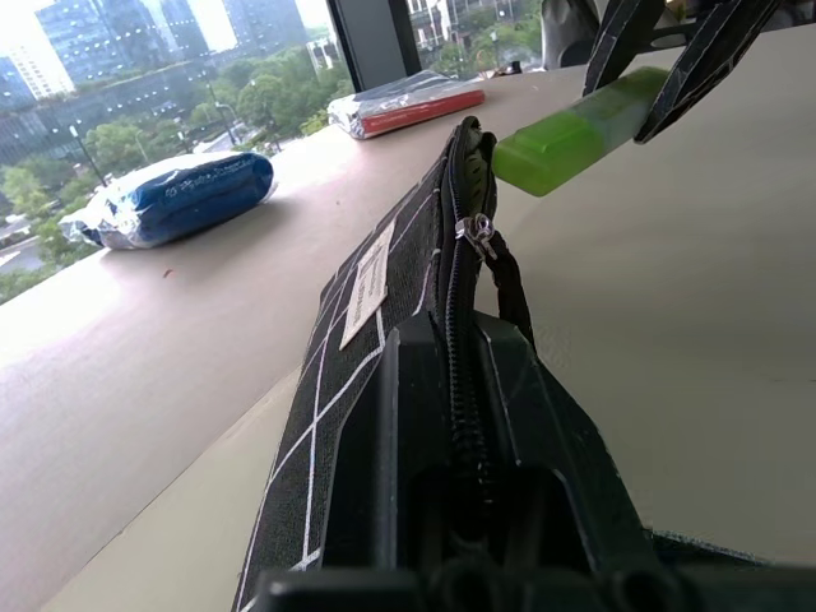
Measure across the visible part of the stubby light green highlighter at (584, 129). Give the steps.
Real span ≈ 2.1 cm
Endpoints: (571, 106), (602, 158)
Span in pixels = sqrt((602 - 571)^2 + (158 - 106)^2) = 61 px
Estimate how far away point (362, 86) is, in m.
0.92
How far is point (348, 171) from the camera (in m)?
0.55
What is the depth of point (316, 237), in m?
0.41
